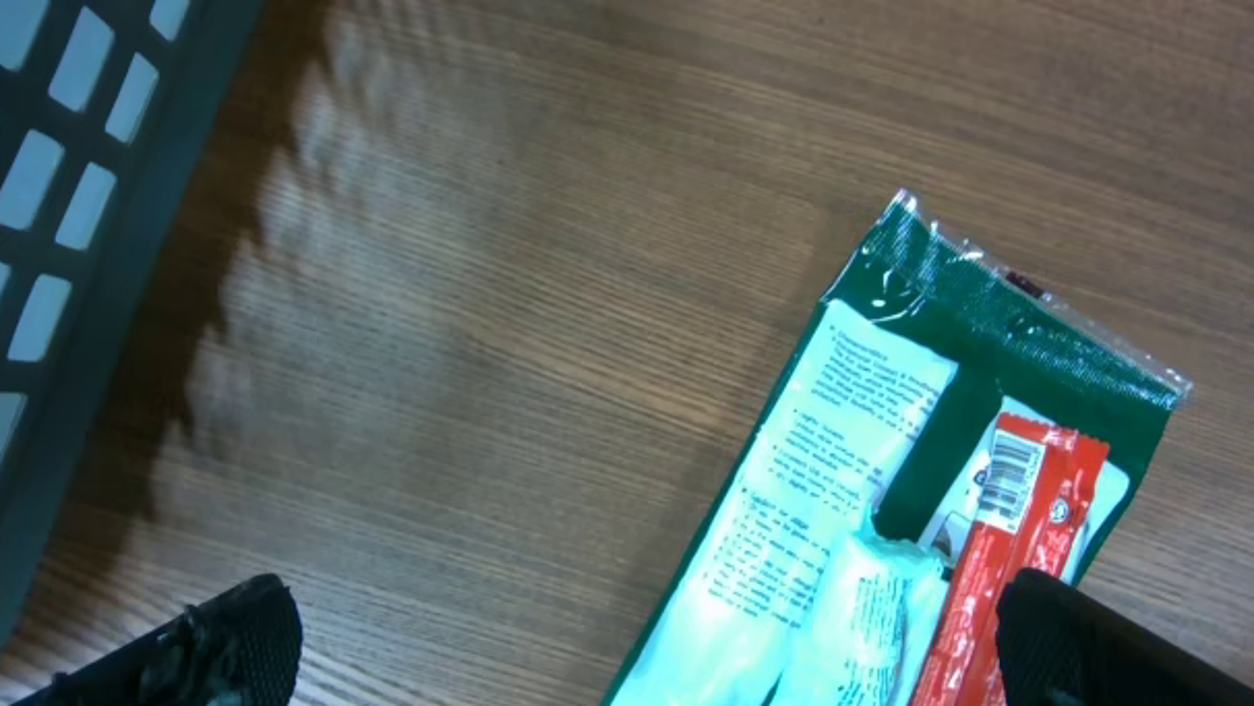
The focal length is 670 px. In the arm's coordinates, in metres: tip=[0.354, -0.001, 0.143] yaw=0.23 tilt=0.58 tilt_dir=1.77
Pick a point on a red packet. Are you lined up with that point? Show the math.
Red packet: at (1035, 497)
Spot straight below the gripper: (637, 515)
Gap right in the picture ≈ 0.140 m
Gap up in the picture ≈ 0.009 m
Picture right, in the arm's axes = (cos(yaw), sin(yaw)) = (cos(0.23), sin(0.23)) = (0.974, 0.228)
Picture up, in the arm's axes = (-sin(yaw), cos(yaw)) = (-0.228, 0.974)
Move = gap right * picture right + gap up * picture up = 0.140 * (0.974, 0.228) + 0.009 * (-0.228, 0.974) = (0.134, 0.041) m
Target = tip + move = (0.354, -0.001) + (0.134, 0.041) = (0.488, 0.040) m
Distance to move = sqrt(0.134^2 + 0.041^2) = 0.140 m
Lined up (within 0.02 m)? 0.140 >= 0.02, so no
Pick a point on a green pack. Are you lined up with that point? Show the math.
Green pack: at (940, 344)
Spot straight below the gripper: (637, 515)
Gap right in the picture ≈ 0.113 m
Gap up in the picture ≈ 0.064 m
Picture right, in the arm's axes = (cos(yaw), sin(yaw)) = (cos(0.23), sin(0.23)) = (0.974, 0.228)
Picture up, in the arm's axes = (-sin(yaw), cos(yaw)) = (-0.228, 0.974)
Move = gap right * picture right + gap up * picture up = 0.113 * (0.974, 0.228) + 0.064 * (-0.228, 0.974) = (0.095, 0.088) m
Target = tip + move = (0.354, -0.001) + (0.095, 0.088) = (0.449, 0.087) m
Distance to move = sqrt(0.095^2 + 0.088^2) = 0.129 m
Lined up (within 0.02 m)? 0.129 >= 0.02, so no
